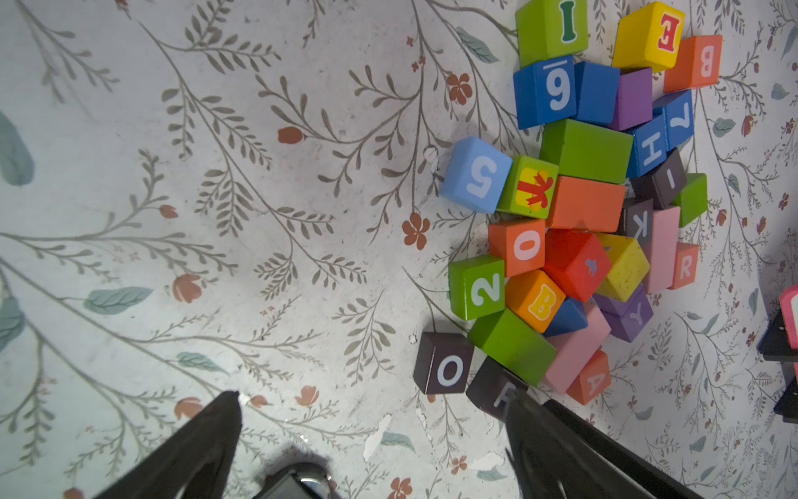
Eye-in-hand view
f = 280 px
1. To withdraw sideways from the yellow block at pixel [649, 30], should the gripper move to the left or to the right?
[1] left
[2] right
1
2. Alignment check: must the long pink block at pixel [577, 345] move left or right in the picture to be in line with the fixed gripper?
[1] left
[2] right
1
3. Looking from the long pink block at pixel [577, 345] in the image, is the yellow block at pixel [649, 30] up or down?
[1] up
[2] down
1
